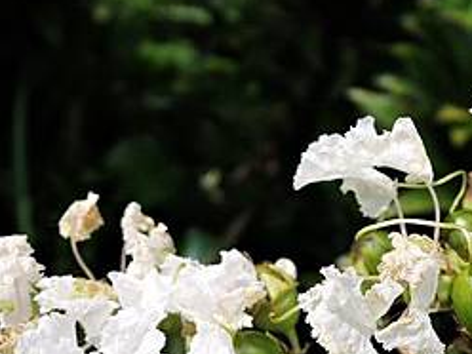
For this image, determine the depth of the white petal at (366, 162).

0.233 metres

how far between the white petal at (366, 162) and point (71, 294)

0.043 metres

Estimate the true distance between point (113, 324) and point (396, 284).

0.037 metres

How far does the camera sit from point (204, 303)?

0.231 metres

